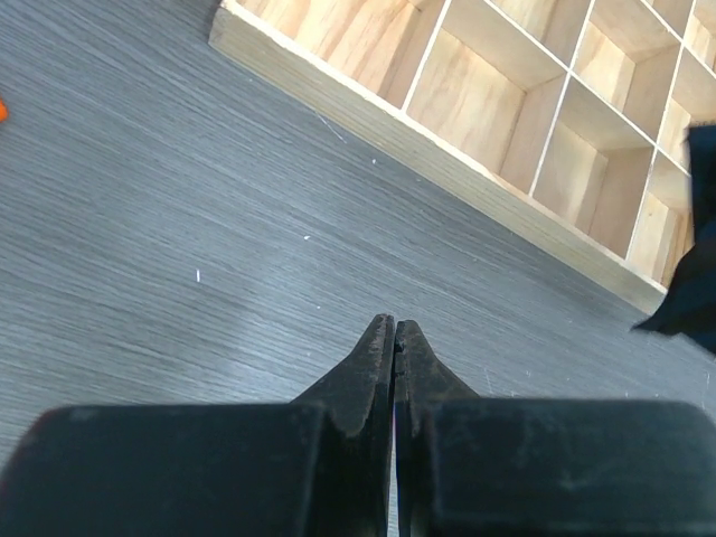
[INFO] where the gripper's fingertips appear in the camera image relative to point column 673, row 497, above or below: above
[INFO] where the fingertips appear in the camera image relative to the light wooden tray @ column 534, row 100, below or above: below
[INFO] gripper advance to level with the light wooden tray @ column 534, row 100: 0.266 m
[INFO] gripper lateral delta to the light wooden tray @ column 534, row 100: right: 0.108 m
